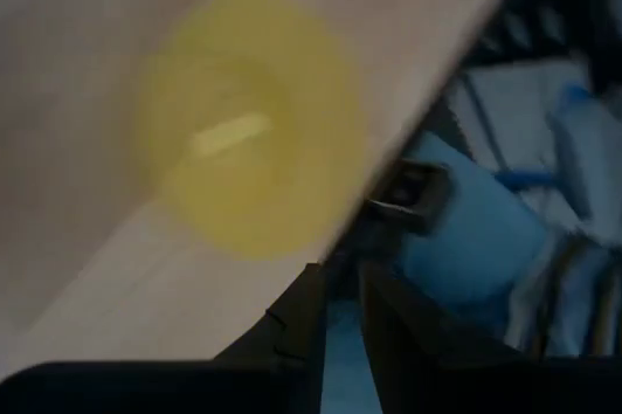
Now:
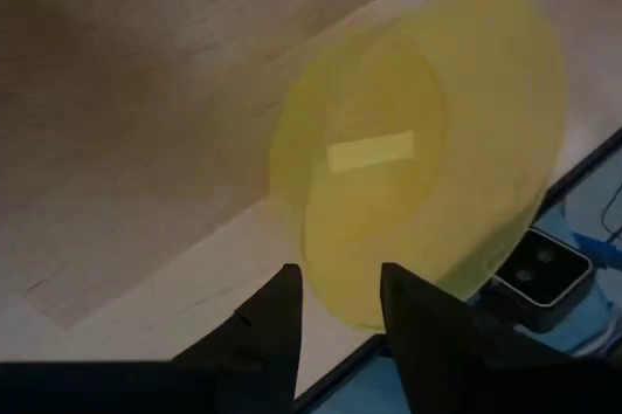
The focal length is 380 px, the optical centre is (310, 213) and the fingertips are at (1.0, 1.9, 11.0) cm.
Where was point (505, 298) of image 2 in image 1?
[393, 218]
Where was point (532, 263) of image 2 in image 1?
[402, 183]
